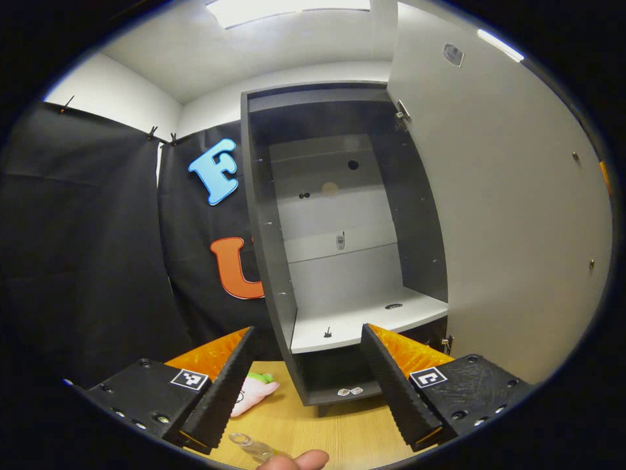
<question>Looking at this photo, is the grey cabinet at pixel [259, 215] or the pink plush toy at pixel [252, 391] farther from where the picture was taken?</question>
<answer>the pink plush toy</answer>
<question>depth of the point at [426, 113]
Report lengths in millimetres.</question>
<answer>approx. 288 mm</answer>
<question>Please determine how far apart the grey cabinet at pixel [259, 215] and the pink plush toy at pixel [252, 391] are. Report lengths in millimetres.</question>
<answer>approx. 570 mm</answer>
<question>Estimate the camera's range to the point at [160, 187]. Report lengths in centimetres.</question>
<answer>approx. 83.7 cm</answer>
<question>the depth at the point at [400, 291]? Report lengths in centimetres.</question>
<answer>approx. 55.3 cm</answer>
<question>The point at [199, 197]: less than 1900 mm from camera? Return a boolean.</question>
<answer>true</answer>
